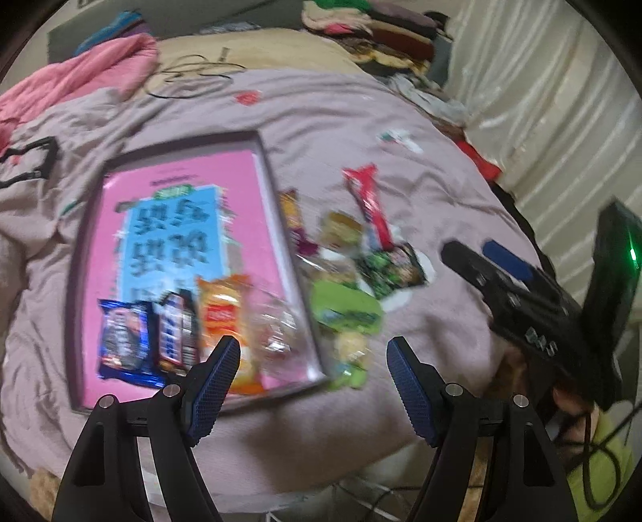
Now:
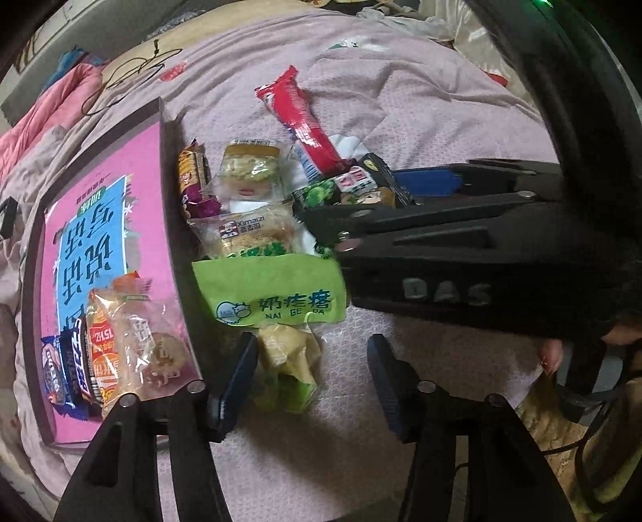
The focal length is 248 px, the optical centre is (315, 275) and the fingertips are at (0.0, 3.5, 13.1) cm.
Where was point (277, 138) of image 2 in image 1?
[353, 213]
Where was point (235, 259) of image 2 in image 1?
[341, 287]
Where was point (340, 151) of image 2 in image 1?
[392, 237]
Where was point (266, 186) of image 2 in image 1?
[348, 246]
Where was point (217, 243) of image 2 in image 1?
[318, 272]
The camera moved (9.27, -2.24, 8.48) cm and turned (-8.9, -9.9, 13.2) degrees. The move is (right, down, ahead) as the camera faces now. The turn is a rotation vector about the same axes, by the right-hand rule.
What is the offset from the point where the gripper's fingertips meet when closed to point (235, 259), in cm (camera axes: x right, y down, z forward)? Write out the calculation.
Same point in image 1: (341, 287)
Lens distortion: small
Corrected for the turn = (341, 287) rotated by (8.9, 9.9, -13.2) degrees = (383, 237)
Parallax in x = 383 − 235 = 148 px
Pixels from centre = 383 − 315 = 68 px
Depth = (focal length × move right − pixels from centre × move ahead) ÷ parallax = (248 × 9.27 − 68 × 8.48) ÷ 148 = (2298.96 − 576.64) ÷ 148 = 1722.32 ÷ 148 = 11.6 cm
Right of the camera ≈ -3.9 cm
Down from the camera ≈ -0.8 cm
Offset = (right, down, depth) − fingertips = (-3.9, -0.8, 11.6) − (0.0, 3.5, 13.1) = (-3.9, -4.3, -1.5) cm
Between the fingers? no
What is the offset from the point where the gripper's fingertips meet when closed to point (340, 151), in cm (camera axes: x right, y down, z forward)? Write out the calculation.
Same point in image 1: (392, 237)
Lens distortion: small
Corrected for the turn = (392, 237) rotated by (8.9, 9.9, -13.2) degrees = (429, 168)
Parallax in x = 429 − 340 = 89 px
Pixels from centre = 429 − 315 = 114 px
Depth = (focal length × move right − pixels from centre × move ahead) ÷ parallax = (248 × 9.27 − 114 × 8.48) ÷ 89 = (2298.96 − 966.72) ÷ 89 = 1332.24 ÷ 89 = 15.0 cm
Right of the camera ≈ 1.7 cm
Down from the camera ≈ -8.2 cm
Offset = (right, down, depth) − fingertips = (1.7, -8.2, 15.0) − (0.0, 3.5, 13.1) = (1.7, -11.7, 1.9) cm
Between the fingers? no
